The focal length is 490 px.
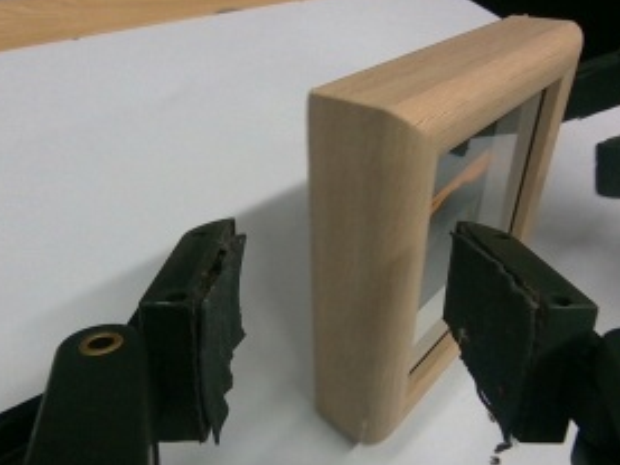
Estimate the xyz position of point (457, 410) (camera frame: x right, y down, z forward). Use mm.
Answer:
(60, 73, 197)

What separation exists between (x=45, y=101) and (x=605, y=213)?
13.61 inches

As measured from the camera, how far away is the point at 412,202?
105 mm

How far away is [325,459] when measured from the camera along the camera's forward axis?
17.0 cm

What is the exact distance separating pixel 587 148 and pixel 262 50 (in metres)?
0.26

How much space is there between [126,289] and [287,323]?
67 millimetres

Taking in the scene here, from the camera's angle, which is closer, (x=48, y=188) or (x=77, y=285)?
(x=77, y=285)

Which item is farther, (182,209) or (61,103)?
(61,103)

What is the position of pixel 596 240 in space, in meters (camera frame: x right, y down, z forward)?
(0.175, 0.005, 0.300)

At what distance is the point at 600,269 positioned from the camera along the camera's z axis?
0.925 ft

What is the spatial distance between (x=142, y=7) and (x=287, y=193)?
9.27 inches

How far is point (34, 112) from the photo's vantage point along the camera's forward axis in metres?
0.25

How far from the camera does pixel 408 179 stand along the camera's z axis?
10.2cm

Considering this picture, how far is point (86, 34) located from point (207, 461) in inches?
12.16

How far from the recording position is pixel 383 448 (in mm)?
178

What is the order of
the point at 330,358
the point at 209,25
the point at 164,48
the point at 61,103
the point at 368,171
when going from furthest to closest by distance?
1. the point at 209,25
2. the point at 164,48
3. the point at 61,103
4. the point at 330,358
5. the point at 368,171

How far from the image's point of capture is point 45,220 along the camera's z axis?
206 mm

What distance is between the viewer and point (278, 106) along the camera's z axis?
1.009 ft

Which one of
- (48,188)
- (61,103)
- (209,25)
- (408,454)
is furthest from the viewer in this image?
(209,25)

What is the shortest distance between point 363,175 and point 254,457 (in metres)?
0.11

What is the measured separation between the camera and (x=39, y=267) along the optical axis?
0.19 meters

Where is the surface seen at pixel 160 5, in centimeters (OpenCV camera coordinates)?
(-12.2, -18.4, 39.4)

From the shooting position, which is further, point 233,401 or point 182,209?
point 182,209
